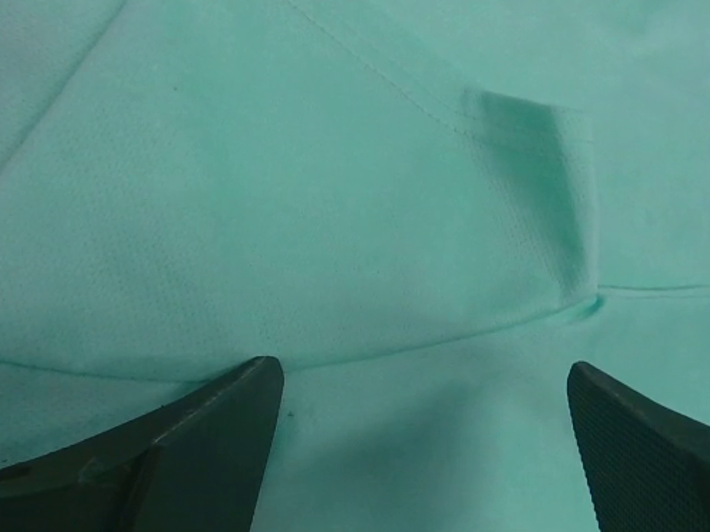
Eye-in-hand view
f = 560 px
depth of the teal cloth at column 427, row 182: 7.0 inches.
